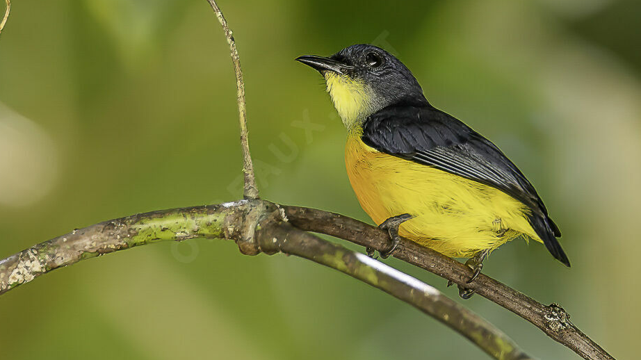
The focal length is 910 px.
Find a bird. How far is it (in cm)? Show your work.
Pixel: (426, 164)
Opposite edges: (306, 55), (569, 264)
Apparent span = sqrt((569 - 306)^2 + (264 - 55)^2) = 336 px
Real span: about 8.4 cm
Depth = focal length * real span / apparent span = 910 * 8.4 / 336 = 22.8 cm
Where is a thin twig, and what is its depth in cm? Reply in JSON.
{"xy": [238, 95], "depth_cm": 18.6}
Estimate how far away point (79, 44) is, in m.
0.331
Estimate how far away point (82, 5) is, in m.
0.328
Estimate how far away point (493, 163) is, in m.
0.227
